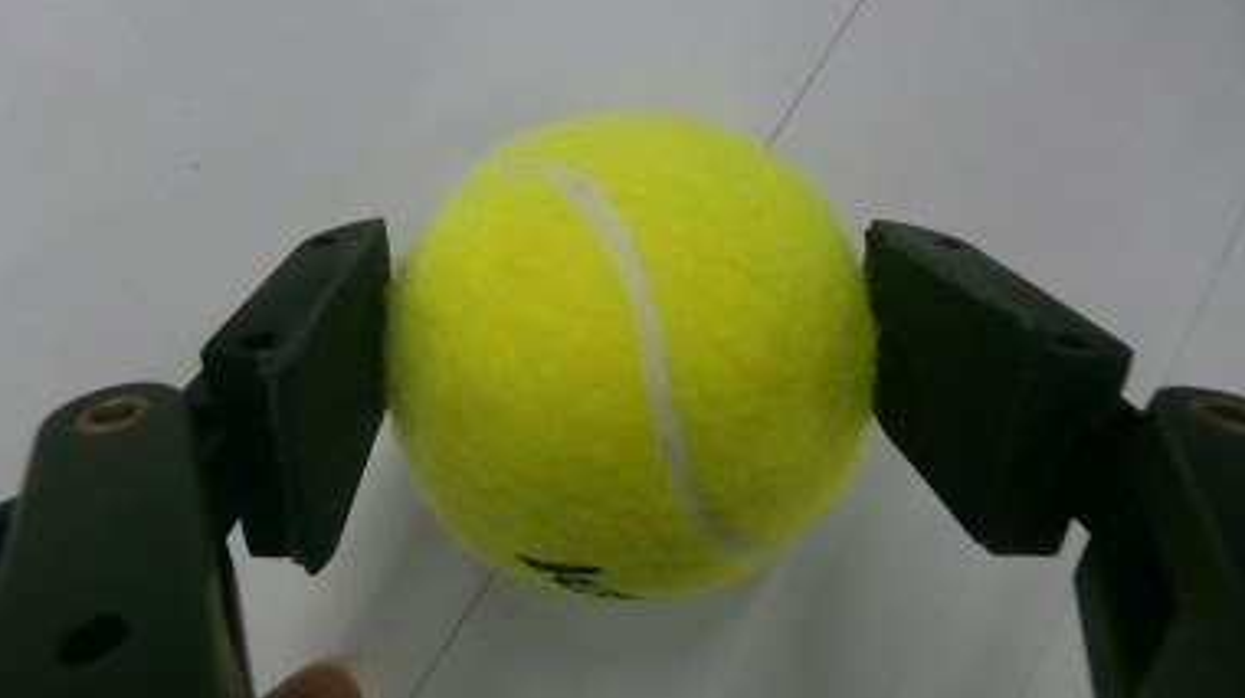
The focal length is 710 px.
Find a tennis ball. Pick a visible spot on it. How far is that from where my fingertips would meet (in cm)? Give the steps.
Where the fingertips would meet: pixel (611, 300), depth ≈ 10.8 cm
Tennis ball: pixel (630, 326), depth ≈ 6.3 cm
Ahead = object depth - fingertip depth = 6.3 - 10.8 = -4.5 cm
Right of the fingertips ≈ 0.0 cm
Down from the fingertips ≈ 0.4 cm
Total distance = √(ahead² + right² + down²) = √((-4.5)² + 0.0² + 0.4²) = 4.5 cm
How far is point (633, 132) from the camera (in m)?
0.076
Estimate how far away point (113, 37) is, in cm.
14.0
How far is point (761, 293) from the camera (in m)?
0.067
